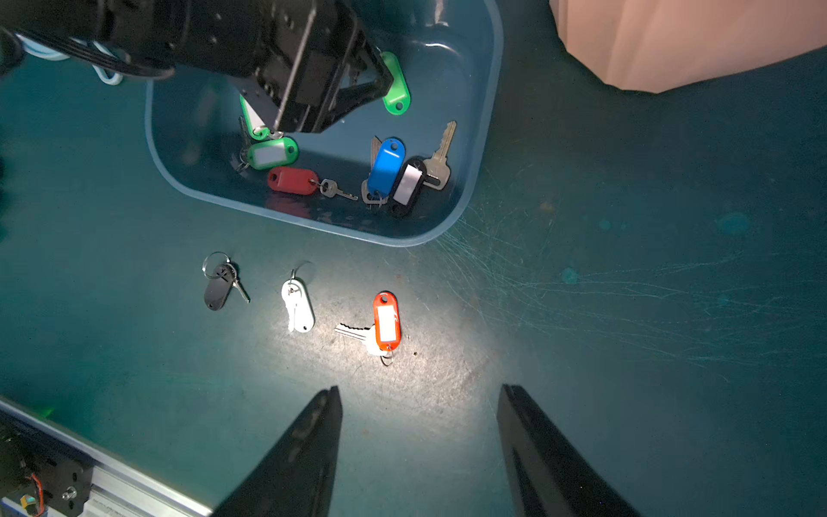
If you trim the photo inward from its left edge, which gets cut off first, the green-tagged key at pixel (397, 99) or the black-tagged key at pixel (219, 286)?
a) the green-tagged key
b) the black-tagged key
b) the black-tagged key
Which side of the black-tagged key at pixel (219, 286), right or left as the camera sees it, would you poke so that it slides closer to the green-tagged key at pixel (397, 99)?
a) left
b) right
a) left
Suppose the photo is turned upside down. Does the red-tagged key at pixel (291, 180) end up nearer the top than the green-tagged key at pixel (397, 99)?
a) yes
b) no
a) yes
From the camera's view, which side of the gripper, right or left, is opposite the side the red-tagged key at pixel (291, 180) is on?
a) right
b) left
a) right
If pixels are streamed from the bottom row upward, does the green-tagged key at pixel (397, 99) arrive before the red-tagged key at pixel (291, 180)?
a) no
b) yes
a) no
